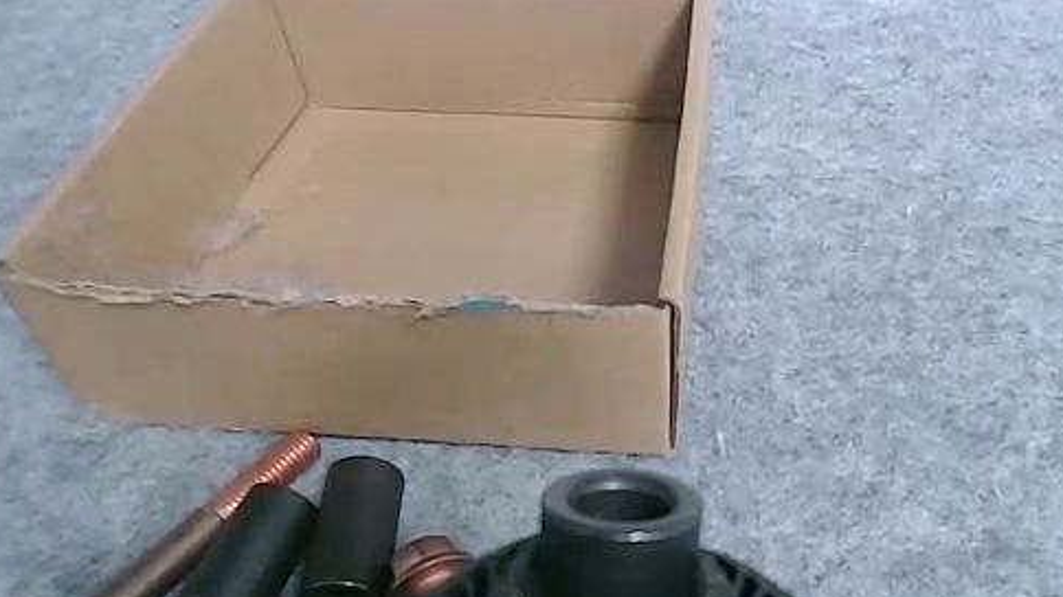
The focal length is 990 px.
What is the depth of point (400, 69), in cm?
33.8
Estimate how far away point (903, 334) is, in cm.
27.4
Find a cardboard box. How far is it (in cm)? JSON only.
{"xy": [392, 207], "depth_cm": 31.2}
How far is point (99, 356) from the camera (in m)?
0.23
